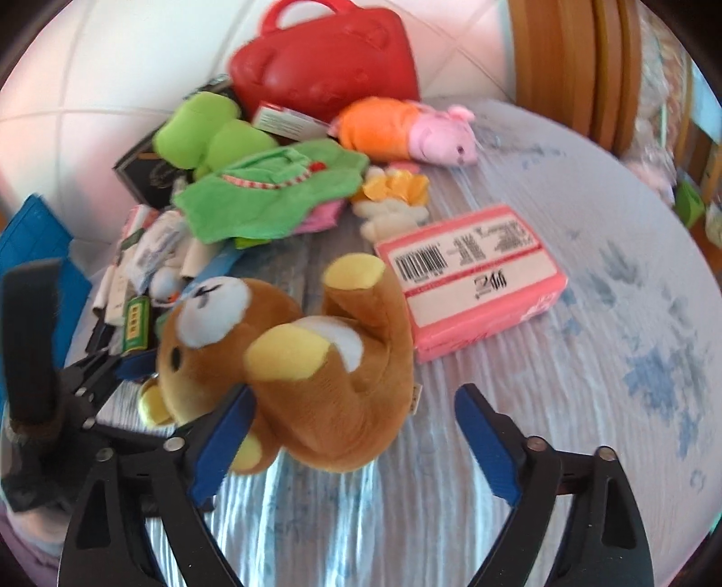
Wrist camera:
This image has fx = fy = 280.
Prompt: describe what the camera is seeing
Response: A robot gripper is over a round, cloth-covered table cluttered with plush toys, a red case with a handle, a pink box and other small items.

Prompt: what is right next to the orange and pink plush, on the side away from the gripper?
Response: the red case with a handle

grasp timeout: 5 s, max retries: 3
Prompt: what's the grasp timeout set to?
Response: The grasp timeout is set to 5 s.

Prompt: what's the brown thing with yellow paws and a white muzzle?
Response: a plush teddy bear

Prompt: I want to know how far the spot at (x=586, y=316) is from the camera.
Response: 6.6 inches

